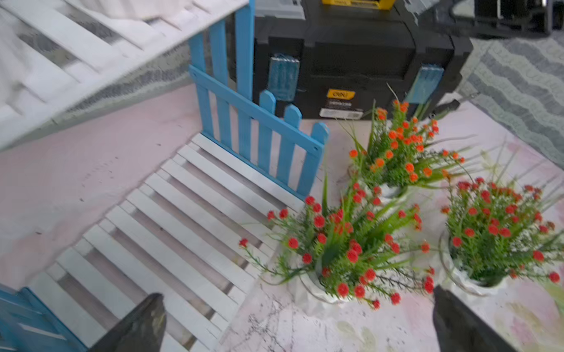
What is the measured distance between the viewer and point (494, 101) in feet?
2.112

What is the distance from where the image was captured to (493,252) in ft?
0.951

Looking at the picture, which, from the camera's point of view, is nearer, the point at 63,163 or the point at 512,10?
the point at 512,10

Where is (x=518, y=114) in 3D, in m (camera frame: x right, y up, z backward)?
(0.558, 0.136, -0.612)

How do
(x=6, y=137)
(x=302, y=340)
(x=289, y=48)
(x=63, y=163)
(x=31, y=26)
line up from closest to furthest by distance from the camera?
1. (x=6, y=137)
2. (x=31, y=26)
3. (x=302, y=340)
4. (x=289, y=48)
5. (x=63, y=163)

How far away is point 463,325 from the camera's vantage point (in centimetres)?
8.0

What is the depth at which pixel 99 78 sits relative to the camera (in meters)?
0.167

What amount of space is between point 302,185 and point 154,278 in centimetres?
21.6

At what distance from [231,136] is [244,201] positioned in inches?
3.95

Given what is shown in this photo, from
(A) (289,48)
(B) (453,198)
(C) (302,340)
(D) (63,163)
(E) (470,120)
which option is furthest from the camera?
(E) (470,120)

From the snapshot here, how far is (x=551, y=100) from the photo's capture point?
0.548m

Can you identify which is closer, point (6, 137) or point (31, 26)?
point (6, 137)

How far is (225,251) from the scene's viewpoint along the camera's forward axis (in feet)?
1.268

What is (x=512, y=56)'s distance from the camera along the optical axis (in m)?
0.570

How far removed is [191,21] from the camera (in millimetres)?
204

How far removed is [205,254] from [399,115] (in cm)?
30.0

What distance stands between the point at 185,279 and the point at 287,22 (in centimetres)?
35.1

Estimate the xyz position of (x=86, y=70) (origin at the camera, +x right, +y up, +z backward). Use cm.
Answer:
(-11.3, 5.8, -16.6)

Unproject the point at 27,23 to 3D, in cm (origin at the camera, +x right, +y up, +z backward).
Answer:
(-15.8, 8.9, -17.8)

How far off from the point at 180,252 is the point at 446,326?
1.139ft

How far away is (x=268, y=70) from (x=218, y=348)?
352 millimetres

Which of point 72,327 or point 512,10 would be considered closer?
point 512,10

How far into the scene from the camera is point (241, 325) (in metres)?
0.360
